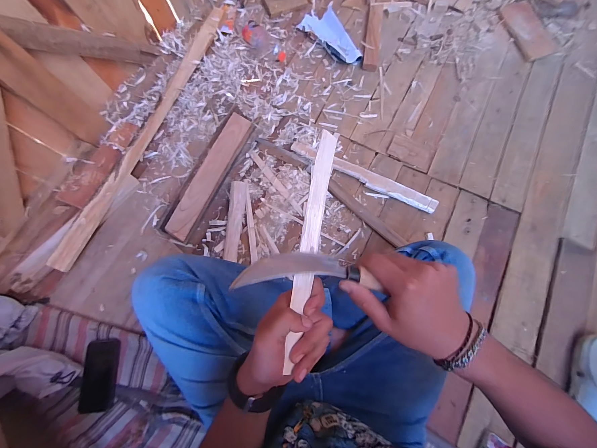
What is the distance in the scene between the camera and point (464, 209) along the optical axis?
2.453 ft

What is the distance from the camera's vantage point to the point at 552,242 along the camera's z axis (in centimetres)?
73.7

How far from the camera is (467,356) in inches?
9.84

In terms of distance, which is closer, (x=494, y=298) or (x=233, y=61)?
(x=494, y=298)

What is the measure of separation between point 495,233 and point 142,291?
85.0 cm

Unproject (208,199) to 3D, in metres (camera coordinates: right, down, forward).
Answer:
(-0.246, -0.066, 0.728)

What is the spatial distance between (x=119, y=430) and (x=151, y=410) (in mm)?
94

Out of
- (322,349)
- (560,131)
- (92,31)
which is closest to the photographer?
(322,349)

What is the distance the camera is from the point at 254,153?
2.651 ft

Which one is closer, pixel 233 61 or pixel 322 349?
pixel 322 349

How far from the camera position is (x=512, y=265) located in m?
0.71

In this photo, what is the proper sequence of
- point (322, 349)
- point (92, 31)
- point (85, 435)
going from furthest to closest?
point (92, 31), point (85, 435), point (322, 349)

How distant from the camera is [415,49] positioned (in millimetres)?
924

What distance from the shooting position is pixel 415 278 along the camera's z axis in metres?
0.24

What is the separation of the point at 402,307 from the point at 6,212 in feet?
3.00

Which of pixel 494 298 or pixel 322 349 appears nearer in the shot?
pixel 322 349

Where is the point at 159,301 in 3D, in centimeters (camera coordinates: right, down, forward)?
(-22.0, 12.3, 42.4)

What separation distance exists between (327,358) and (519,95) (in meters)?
1.01

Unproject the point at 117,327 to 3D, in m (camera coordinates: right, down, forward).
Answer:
(-0.450, 0.257, 0.663)

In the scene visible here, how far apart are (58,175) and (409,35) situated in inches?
47.44

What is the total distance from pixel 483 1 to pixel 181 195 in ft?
4.10

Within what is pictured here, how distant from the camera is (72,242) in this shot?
661mm

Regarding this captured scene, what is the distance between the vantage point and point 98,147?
78.4 cm
